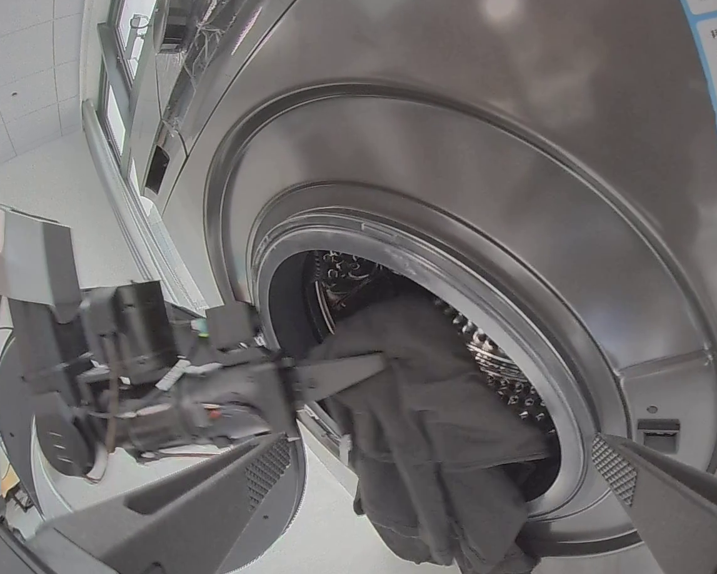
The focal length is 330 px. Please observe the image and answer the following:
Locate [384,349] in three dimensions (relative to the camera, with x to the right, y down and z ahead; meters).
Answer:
(0.017, 0.045, 0.229)

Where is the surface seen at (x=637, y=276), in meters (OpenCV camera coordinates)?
(0.096, -0.003, 0.087)

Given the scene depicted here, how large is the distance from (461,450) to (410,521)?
0.391ft

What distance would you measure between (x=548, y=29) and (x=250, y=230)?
0.24m

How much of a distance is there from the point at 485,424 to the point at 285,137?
21.3 cm

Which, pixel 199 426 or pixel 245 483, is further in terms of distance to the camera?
pixel 199 426

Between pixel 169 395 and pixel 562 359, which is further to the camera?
pixel 169 395

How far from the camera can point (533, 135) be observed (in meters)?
0.09

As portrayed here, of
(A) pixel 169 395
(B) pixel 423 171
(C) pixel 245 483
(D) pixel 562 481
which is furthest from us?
(A) pixel 169 395

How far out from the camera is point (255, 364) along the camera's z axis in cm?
21.6

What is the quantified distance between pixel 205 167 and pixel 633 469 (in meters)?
0.30

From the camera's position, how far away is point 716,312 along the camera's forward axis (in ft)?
0.22

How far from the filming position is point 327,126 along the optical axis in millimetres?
150

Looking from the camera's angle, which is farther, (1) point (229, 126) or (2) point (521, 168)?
(1) point (229, 126)

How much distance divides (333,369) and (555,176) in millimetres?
190

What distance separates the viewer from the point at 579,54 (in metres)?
0.07

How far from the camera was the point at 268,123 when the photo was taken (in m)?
0.18

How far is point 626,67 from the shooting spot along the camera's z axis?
58mm

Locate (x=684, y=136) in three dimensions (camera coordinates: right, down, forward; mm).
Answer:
(87, -42, 55)

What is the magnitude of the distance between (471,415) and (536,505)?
113 millimetres

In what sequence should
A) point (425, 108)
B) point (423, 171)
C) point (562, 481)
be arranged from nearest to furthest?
point (425, 108)
point (423, 171)
point (562, 481)

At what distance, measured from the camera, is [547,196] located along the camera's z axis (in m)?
0.10

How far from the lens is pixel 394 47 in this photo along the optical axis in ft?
0.33
